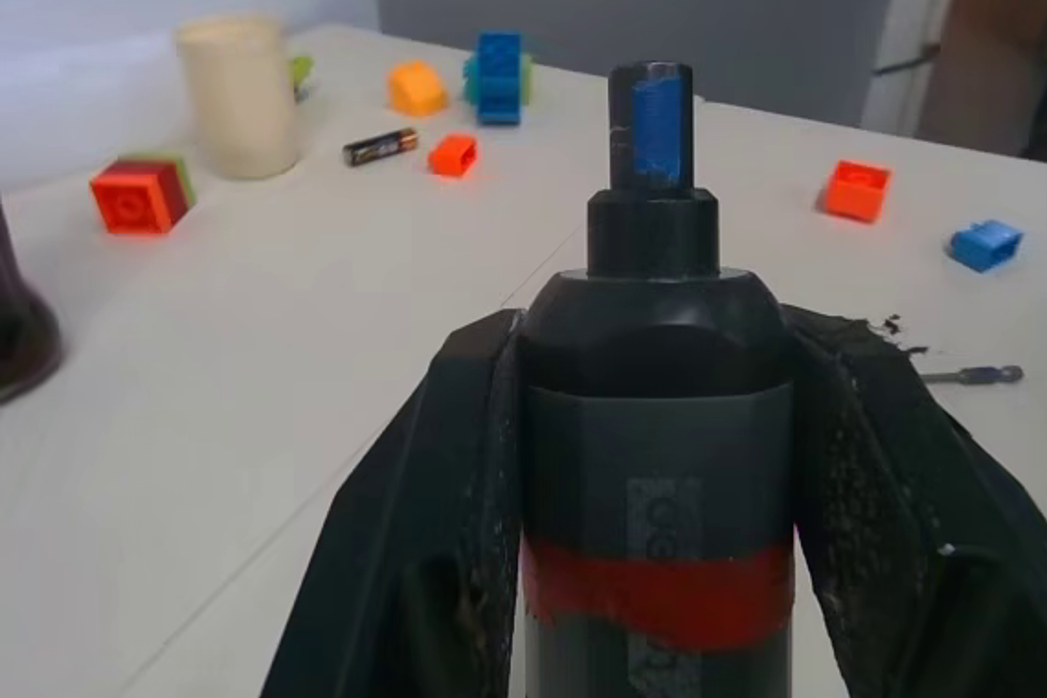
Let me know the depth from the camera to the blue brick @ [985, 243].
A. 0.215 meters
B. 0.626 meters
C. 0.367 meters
C.
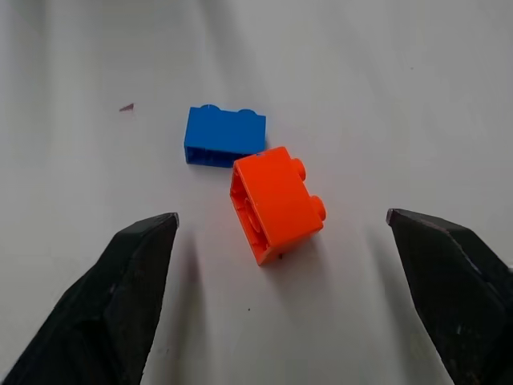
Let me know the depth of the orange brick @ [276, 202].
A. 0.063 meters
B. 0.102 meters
B.
